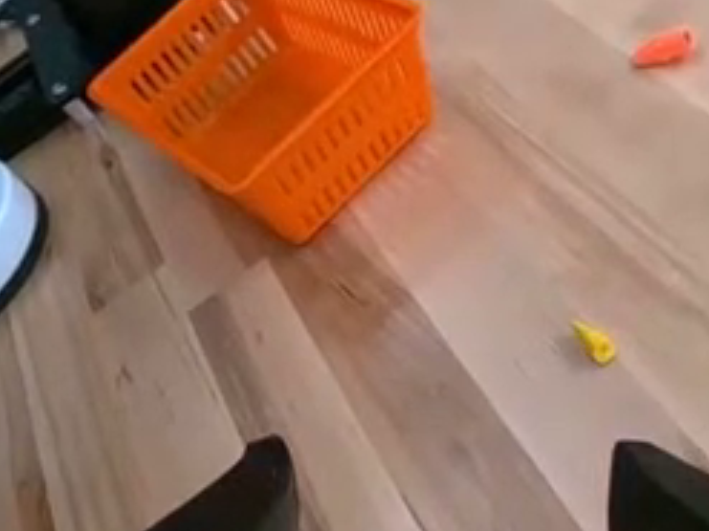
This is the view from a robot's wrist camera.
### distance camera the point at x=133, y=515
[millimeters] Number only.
366

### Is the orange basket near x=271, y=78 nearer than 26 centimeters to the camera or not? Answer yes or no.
no

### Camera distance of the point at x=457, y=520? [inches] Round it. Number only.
12

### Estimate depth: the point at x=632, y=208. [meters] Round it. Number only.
0.35

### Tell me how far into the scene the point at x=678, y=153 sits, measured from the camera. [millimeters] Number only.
356

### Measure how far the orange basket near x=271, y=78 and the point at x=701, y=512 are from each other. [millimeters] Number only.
446

